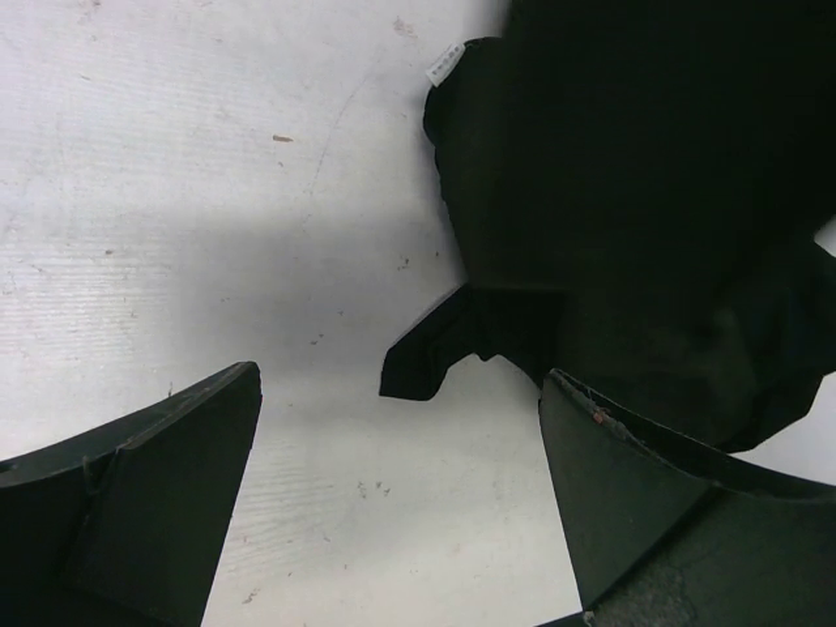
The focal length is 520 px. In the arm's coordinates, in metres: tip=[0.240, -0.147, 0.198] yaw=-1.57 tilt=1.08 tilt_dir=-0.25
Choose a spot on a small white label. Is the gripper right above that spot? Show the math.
Small white label: at (439, 71)
Going straight down, the gripper lands at: (286, 384)
Offset right in the picture ≈ 0.099 m
Offset up in the picture ≈ 0.229 m
Picture right, in the arm's axes = (cos(yaw), sin(yaw)) = (cos(-1.57), sin(-1.57)) = (0.001, -1.000)
Picture up, in the arm's axes = (-sin(yaw), cos(yaw)) = (1.000, 0.001)
Move = offset right × picture right + offset up × picture up = 0.099 × (0.001, -1.000) + 0.229 × (1.000, 0.001) = (0.229, -0.099) m
New position = tip + move = (0.240, -0.147) + (0.229, -0.099) = (0.469, -0.246) m
Distance to move = √(0.229² + (-0.099)²) = 0.249 m
Lined up (within 0.02 m)? 0.249 ≥ 0.02, so no
